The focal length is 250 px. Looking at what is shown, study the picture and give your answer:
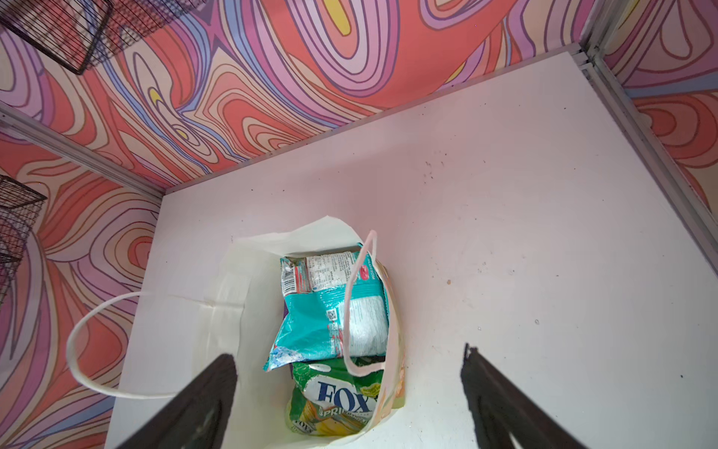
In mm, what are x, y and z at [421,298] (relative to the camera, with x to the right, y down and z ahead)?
(131, 120, 439)

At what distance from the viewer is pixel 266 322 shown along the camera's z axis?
12.83 inches

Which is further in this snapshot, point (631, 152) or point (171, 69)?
point (171, 69)

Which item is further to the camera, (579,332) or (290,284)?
(579,332)

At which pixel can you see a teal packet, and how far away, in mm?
(330, 318), 295 mm

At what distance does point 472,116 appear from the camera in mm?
529

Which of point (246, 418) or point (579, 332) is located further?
point (579, 332)

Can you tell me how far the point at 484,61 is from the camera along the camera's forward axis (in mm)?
552

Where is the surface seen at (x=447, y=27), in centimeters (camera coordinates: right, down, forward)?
(19.7, -35.9, 49.1)

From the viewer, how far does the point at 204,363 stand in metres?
0.257

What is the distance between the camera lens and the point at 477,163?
19.26 inches

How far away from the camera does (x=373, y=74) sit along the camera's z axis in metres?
0.564

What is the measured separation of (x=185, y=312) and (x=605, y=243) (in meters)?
0.839

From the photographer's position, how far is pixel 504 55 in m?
0.542

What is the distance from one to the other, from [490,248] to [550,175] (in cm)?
16.1

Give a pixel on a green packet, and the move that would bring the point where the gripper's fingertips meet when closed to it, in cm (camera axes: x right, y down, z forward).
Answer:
(341,396), offset (-0.5, 11.4, 16.1)

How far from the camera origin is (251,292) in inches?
12.34

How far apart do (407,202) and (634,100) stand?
1.433ft

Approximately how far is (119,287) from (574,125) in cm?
113.5
